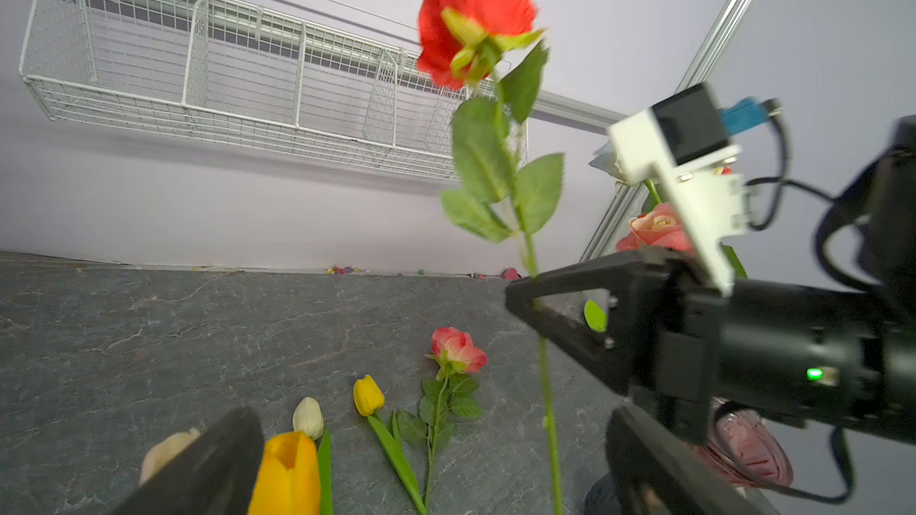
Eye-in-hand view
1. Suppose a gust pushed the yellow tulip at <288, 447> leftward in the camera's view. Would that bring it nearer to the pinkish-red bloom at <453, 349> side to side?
no
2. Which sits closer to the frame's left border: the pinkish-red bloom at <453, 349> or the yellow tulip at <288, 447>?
the yellow tulip
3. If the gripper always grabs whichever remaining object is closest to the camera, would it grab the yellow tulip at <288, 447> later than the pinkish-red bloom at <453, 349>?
no
